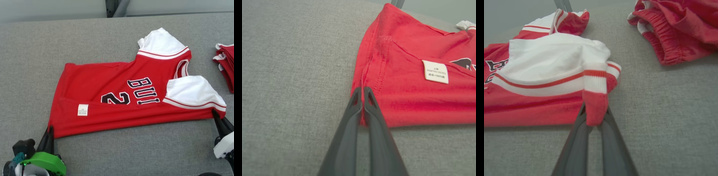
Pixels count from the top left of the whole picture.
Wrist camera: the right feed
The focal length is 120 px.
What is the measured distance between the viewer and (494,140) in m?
0.130

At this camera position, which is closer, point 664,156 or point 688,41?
point 664,156

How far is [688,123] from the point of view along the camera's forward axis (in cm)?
11.3

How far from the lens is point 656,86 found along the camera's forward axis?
0.449ft

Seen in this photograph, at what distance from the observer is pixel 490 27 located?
0.660 m

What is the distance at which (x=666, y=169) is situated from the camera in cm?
9.7

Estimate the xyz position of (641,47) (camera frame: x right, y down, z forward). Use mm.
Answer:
(57, -57, 175)

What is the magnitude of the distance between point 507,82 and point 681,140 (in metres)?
0.171

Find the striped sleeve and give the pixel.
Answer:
(551, 61)

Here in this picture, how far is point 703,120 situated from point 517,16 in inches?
33.96

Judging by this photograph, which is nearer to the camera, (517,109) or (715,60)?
(517,109)

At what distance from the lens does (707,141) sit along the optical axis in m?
0.104

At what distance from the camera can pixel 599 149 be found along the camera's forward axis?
0.361ft

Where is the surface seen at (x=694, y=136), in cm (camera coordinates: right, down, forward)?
(8.0, 4.1, 10.7)

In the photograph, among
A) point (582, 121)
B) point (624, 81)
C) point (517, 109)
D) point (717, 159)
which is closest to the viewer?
point (582, 121)

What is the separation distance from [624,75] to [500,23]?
2.849ft

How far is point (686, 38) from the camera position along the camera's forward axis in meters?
0.123

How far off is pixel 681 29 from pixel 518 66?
0.160 meters
